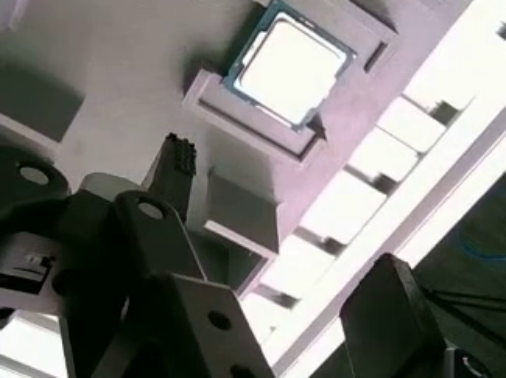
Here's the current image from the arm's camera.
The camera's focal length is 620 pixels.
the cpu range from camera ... 229 mm
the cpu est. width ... 36 mm
